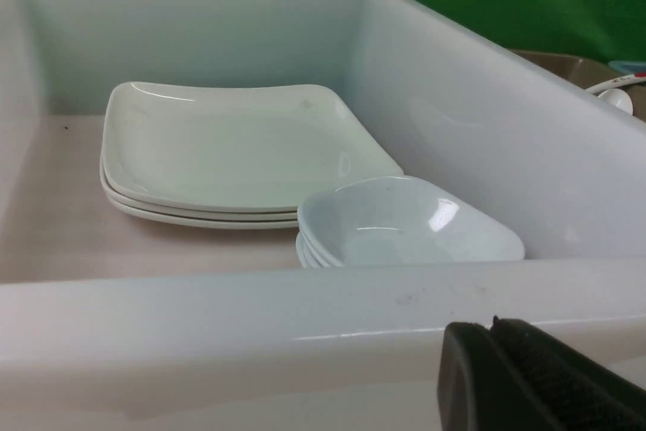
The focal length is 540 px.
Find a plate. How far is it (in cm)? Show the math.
Pixel: (223, 150)
Edges: (103, 146), (383, 150)
Size in the image = sqrt((383 - 103)^2 + (150 - 146)^2) = 280 px
Actual size ≈ 23.6 cm
Depth = focal length * actual size / size in the image = 540 * 23.6 / 280 = 45.5 cm
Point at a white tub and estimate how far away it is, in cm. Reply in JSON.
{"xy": [292, 349], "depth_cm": 13.3}
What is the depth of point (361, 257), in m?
0.358
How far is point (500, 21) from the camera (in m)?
0.650
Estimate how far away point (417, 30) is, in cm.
47.2
